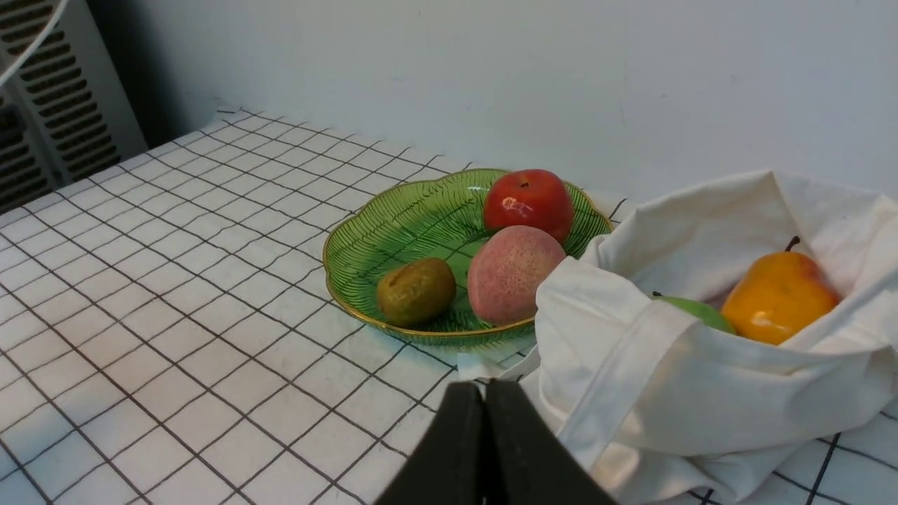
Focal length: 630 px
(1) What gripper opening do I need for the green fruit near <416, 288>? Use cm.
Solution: 6.4
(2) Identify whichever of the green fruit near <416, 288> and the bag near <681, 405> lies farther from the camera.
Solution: green fruit
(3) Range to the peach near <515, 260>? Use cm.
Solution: 46.2
